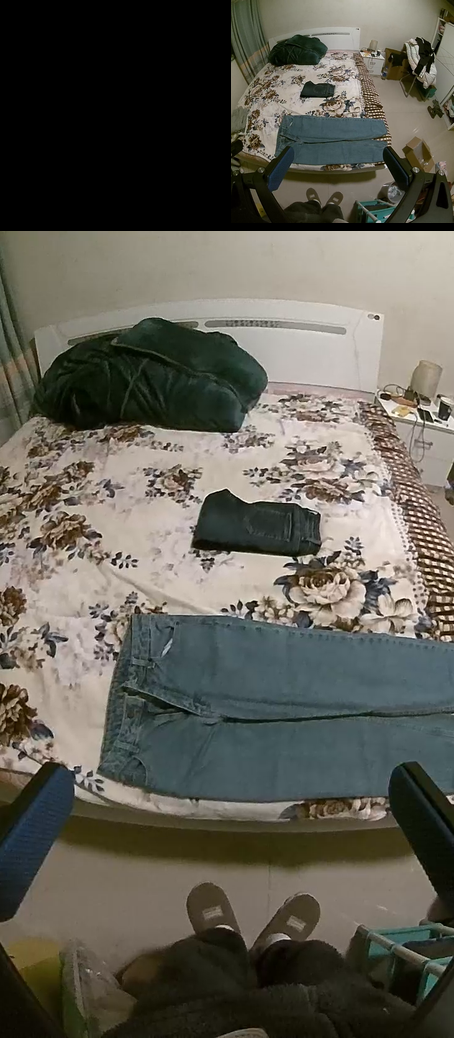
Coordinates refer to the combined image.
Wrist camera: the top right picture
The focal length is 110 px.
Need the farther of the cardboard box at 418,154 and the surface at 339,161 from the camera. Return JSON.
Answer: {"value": "cardboard box at 418,154"}
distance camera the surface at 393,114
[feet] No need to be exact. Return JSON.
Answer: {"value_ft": 5}
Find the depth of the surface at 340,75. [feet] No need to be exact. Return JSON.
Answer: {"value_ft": 4}
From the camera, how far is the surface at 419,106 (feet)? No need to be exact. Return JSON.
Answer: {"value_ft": 5}
